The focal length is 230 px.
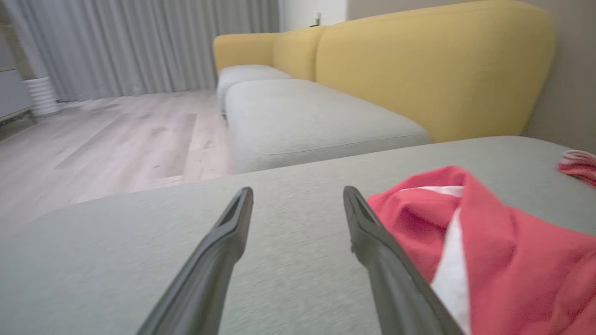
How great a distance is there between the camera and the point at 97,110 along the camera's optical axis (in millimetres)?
2333

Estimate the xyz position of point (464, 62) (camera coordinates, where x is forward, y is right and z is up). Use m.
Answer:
(0.598, 0.449, 0.314)

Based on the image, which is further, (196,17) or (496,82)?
(196,17)

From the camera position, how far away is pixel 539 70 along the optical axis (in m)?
0.584

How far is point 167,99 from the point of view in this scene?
2.704 m

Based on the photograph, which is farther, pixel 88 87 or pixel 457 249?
pixel 88 87

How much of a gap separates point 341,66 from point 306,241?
47.13 inches

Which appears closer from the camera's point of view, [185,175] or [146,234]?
[146,234]

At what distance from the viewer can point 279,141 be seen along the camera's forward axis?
0.576m

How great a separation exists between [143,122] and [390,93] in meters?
1.989

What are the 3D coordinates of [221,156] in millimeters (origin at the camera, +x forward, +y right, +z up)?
(1313, -442, 125)

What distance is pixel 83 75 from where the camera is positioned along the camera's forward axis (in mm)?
2717

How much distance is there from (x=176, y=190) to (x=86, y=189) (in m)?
1.056

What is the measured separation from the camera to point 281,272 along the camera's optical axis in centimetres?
20.5

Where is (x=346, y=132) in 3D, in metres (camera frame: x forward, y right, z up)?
(0.616, 0.129, 0.123)

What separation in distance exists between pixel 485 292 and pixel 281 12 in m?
3.701

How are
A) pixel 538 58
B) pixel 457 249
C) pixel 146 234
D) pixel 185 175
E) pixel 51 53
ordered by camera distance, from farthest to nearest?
pixel 51 53, pixel 185 175, pixel 538 58, pixel 146 234, pixel 457 249

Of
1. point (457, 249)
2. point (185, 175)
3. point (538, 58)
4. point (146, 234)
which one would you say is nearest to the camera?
point (457, 249)

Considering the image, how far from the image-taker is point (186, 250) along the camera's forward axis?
0.232 metres

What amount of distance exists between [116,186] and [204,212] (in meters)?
1.058

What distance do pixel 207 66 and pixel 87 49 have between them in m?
1.401

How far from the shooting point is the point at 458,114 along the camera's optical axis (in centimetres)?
64.7

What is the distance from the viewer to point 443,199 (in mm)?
181
